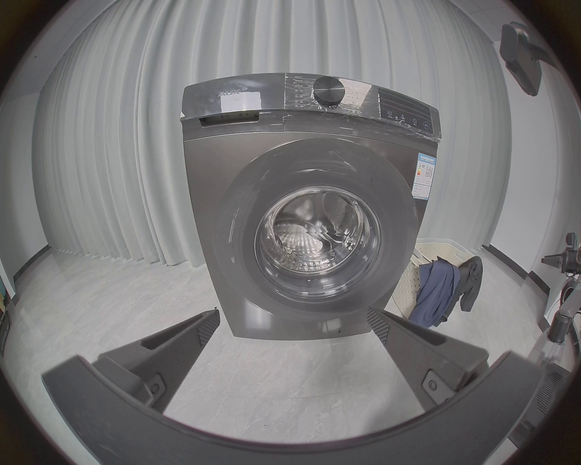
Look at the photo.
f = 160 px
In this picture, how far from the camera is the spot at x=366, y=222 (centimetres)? 34.6
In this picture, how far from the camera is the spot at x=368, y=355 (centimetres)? 49.8
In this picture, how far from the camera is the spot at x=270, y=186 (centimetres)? 28.6
